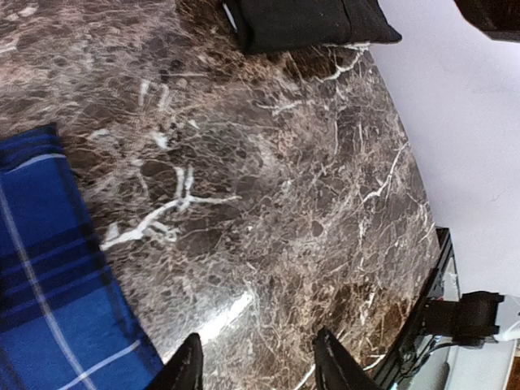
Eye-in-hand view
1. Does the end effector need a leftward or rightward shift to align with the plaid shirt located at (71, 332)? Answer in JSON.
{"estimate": "left"}
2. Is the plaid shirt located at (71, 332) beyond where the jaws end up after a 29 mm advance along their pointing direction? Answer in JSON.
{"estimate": false}
